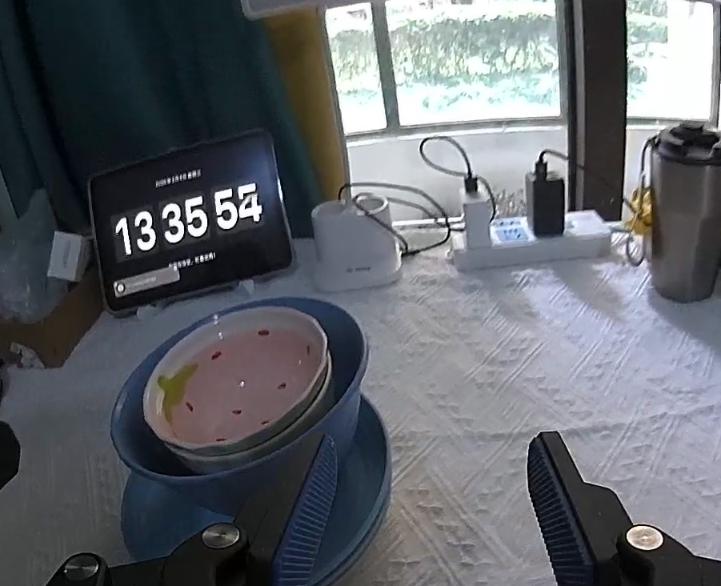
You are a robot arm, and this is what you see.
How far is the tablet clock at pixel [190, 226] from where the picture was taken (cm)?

56.6 centimetres

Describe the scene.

A table with a white textured cloth stands by a window, with a stack of blue plates and bowls near the front. Behind the stack are a tablet showing the time, a white device with a cable, a power strip with plugs in it, and a metal tumbler. The open jaws of a gripper reach in from the bottom edge.

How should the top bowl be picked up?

Grip it gently by the rim and lift it straight up so it doesn't knock the bowls beneath it.

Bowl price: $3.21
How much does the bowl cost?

The bowl costs $3.21.

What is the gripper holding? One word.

Nothing

